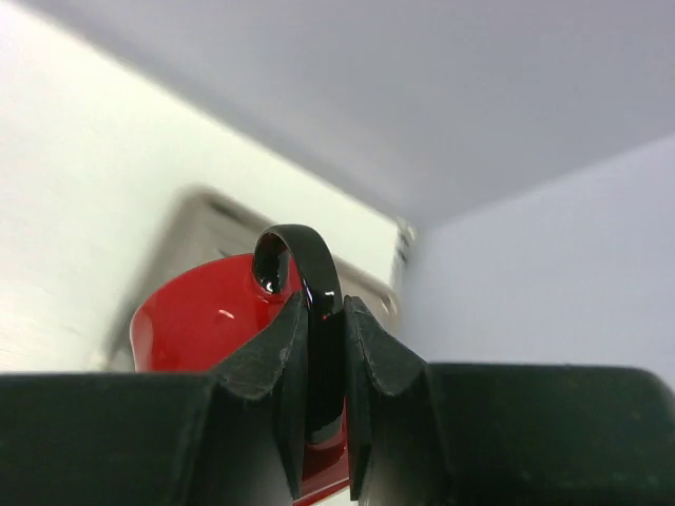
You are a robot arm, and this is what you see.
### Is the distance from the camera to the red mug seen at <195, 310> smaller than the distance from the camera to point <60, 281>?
Yes

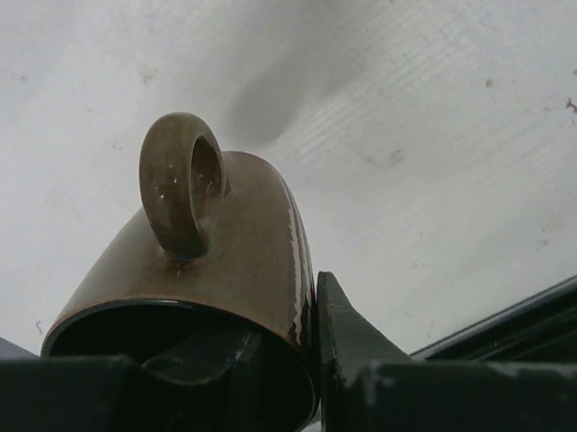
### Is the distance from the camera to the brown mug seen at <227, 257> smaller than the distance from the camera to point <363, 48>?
Yes

